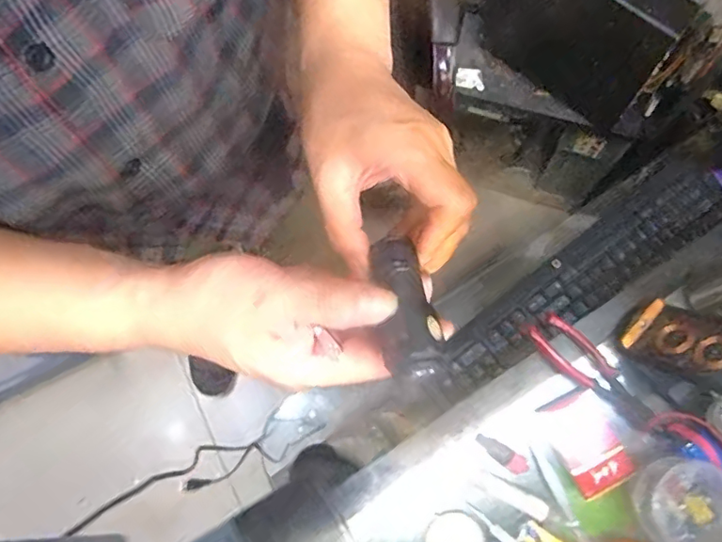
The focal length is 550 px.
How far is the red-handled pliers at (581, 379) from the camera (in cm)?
54.6
